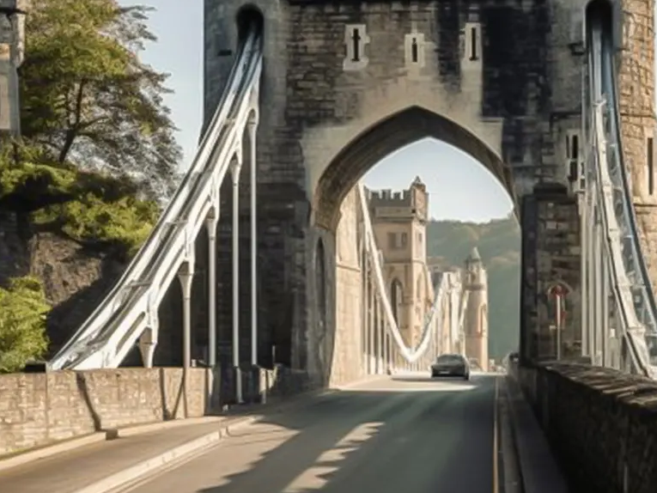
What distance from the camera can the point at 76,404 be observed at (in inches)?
770

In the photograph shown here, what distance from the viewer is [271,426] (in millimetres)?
23851

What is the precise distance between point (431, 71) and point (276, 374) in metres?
7.88

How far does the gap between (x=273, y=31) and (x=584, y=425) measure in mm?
22922

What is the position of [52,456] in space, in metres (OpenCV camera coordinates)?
(-3.12, 2.38, 17.41)

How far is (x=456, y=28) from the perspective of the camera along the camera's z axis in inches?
1354

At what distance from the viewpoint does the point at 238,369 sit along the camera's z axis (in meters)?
28.7

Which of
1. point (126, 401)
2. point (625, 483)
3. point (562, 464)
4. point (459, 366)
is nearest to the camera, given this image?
point (625, 483)

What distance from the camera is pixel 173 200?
27516 mm

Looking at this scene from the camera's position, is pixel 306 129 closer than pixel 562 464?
No

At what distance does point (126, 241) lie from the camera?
43.6 metres

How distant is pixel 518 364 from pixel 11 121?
17.1 meters

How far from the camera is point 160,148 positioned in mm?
48310

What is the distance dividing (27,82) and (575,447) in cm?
3681

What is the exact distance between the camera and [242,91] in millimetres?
33078

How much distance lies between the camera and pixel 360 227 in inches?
2161

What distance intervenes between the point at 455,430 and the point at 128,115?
26.8m

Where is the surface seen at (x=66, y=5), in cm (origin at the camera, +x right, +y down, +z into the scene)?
(-846, -779, 4946)

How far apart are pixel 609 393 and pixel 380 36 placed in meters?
24.7

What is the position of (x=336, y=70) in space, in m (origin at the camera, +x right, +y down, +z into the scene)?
(0.18, -3.99, 34.56)

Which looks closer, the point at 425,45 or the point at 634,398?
the point at 634,398

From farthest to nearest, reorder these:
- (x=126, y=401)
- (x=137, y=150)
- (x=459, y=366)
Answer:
(x=459, y=366)
(x=137, y=150)
(x=126, y=401)

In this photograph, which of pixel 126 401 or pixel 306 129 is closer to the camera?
pixel 126 401
